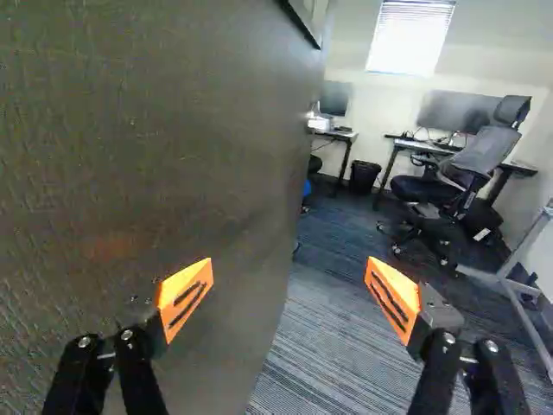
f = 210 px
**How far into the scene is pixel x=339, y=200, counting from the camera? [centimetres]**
260

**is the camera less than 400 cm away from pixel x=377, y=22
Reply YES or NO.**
YES

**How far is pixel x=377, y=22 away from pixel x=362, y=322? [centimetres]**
298

